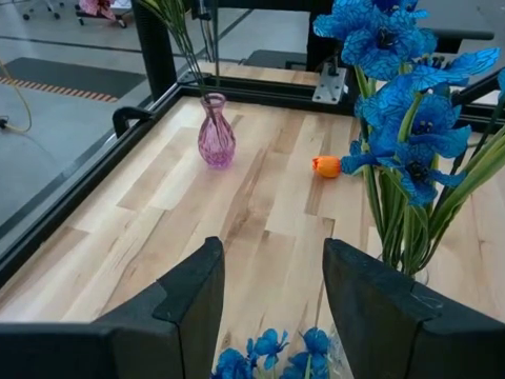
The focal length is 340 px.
In the wrist camera image, does the vase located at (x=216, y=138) need to be moved right or left to be at the orange bud?
right
Does moving the gripper forward 8.1 inches result in the fingertips passing the vase?
Nope
